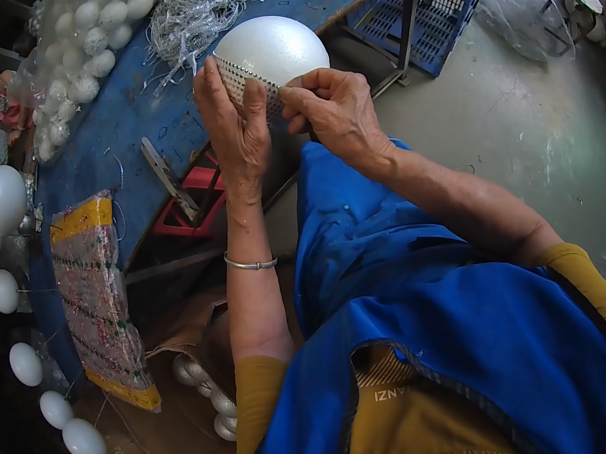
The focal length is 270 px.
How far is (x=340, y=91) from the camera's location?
204mm

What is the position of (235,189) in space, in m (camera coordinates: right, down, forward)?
(-0.069, -0.038, 0.262)

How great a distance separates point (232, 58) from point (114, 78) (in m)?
0.579

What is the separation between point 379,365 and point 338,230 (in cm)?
30.3

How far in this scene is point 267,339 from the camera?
0.977 feet

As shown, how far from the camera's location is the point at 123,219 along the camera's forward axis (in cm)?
48.1

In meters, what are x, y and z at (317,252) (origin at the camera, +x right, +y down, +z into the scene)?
(0.026, 0.045, 0.467)

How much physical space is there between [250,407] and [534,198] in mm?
1256

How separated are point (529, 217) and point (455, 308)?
0.487ft

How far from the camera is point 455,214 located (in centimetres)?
23.2

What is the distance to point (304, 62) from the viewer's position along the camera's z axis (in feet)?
0.745

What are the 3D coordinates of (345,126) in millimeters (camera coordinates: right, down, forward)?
(33, -80, 198)

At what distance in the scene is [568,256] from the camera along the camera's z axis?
0.471 feet

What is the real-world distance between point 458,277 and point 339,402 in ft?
0.474

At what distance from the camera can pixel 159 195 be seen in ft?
1.464

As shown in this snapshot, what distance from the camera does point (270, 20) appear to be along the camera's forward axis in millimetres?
218

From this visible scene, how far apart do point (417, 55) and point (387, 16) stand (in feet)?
0.859

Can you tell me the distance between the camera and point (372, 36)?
3.064 feet
